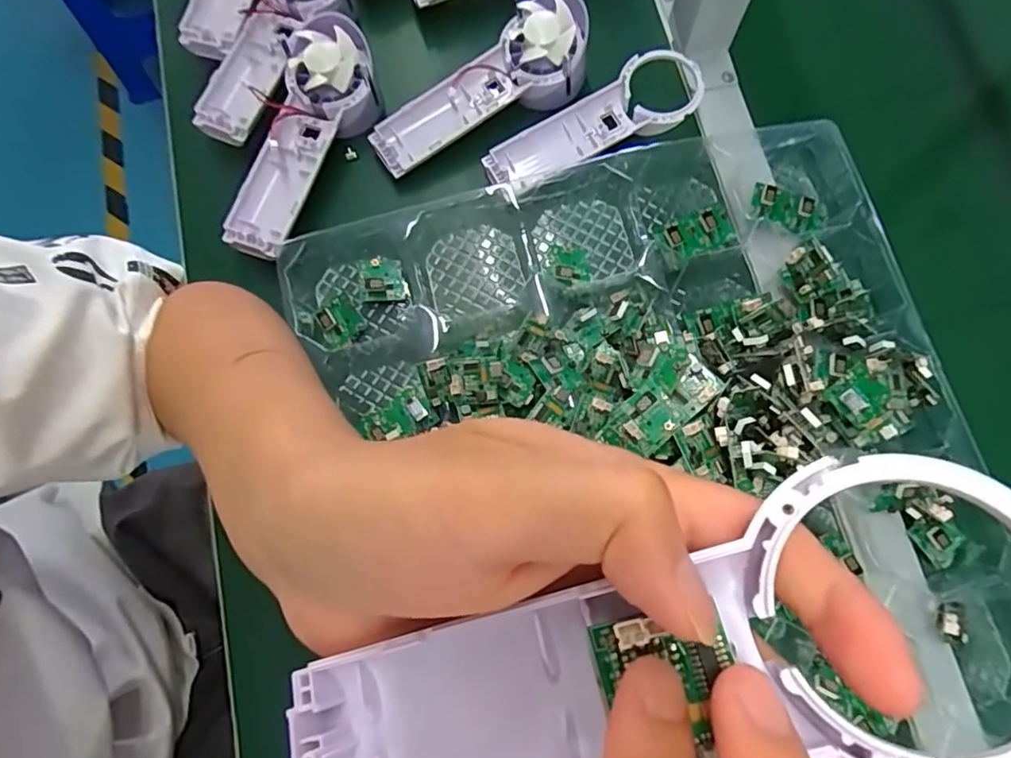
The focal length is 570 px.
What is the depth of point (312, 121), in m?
0.384
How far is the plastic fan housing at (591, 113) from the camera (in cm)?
42.8
